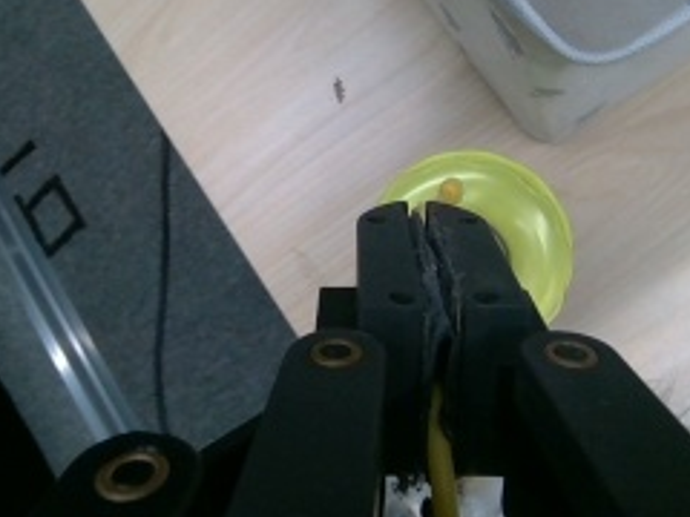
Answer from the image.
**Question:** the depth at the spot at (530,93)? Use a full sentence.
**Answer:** Along the camera's viewing axis, the spot at (530,93) is 9.6 inches out.

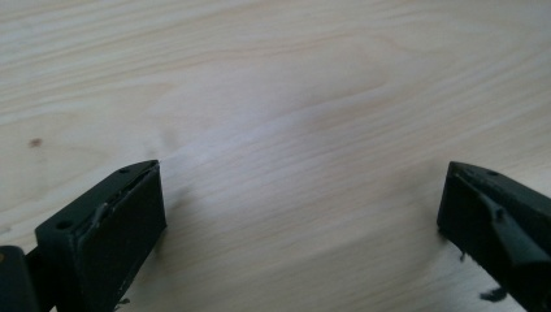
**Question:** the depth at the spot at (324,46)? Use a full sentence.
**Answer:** Along the camera's viewing axis, the spot at (324,46) is 4.9 inches out.

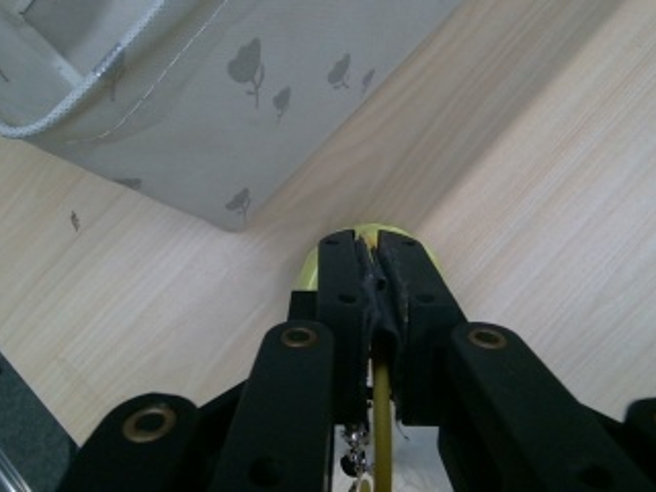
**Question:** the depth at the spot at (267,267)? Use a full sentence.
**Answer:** Along the camera's viewing axis, the spot at (267,267) is 12.4 inches out.

